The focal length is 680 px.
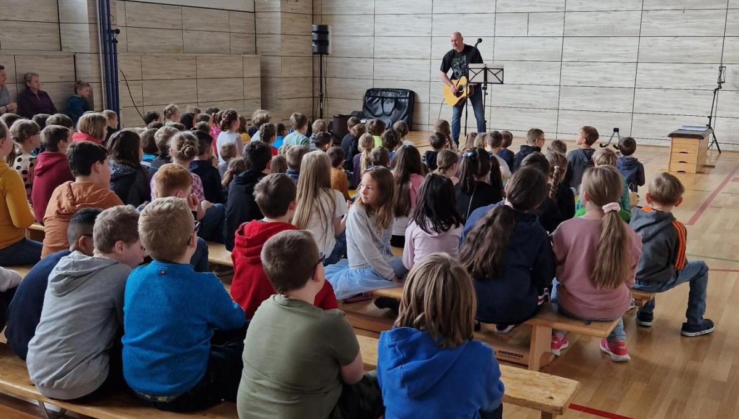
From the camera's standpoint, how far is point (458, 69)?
1009cm

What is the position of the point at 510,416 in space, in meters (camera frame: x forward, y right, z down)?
(2.87, 0.60, 0.88)

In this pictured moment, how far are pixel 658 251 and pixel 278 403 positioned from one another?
93.6 inches

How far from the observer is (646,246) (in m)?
3.56

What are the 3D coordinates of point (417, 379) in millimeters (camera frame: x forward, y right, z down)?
(1885, 134, 472)

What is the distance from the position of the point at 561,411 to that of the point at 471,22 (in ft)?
34.8

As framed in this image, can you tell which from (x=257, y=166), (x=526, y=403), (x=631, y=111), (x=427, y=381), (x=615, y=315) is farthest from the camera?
(x=631, y=111)

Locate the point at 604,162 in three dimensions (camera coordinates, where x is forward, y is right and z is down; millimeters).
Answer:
(4816, 1669, -335)

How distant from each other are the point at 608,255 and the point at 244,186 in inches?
83.4

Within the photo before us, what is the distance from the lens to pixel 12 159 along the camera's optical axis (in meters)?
4.80

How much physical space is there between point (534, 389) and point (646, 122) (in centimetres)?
963

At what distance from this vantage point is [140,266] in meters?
2.22

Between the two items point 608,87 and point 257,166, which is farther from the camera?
point 608,87

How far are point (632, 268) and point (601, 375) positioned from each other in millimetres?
551

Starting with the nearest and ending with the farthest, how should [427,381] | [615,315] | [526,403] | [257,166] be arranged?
[427,381], [526,403], [615,315], [257,166]

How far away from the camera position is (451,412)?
1895 millimetres

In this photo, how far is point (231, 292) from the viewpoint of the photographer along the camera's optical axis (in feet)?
9.21

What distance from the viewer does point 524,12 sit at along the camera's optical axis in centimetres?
1146

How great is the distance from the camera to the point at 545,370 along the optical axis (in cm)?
332

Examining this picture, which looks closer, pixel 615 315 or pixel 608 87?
pixel 615 315

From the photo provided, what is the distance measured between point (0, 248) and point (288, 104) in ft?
31.6

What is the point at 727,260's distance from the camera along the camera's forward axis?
518 cm

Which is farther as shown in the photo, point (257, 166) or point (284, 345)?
point (257, 166)
